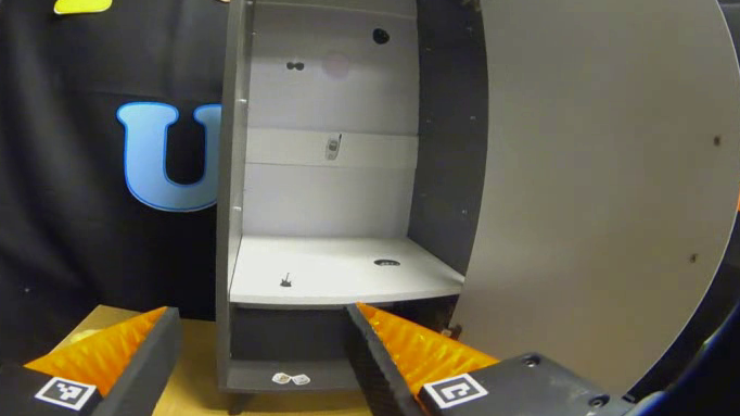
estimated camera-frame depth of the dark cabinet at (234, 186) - 398 mm.
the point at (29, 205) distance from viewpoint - 581 mm.
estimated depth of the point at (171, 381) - 556 mm.
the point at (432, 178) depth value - 672 mm.
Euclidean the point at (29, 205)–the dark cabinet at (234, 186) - 720 mm.
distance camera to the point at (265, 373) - 516 mm.
